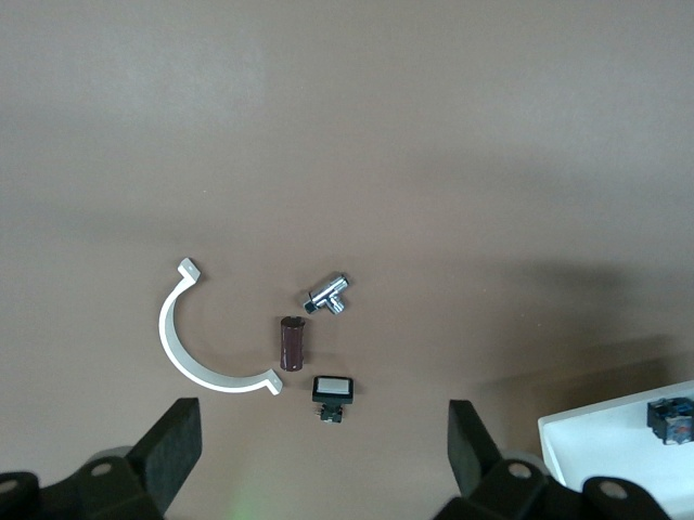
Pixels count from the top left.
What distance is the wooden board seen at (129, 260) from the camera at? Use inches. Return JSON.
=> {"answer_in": null}
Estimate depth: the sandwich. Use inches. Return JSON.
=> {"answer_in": null}
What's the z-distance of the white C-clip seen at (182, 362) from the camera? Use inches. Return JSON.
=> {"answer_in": 20.5}
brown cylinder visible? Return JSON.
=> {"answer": true}
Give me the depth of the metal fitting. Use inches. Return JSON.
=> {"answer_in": 19.1}
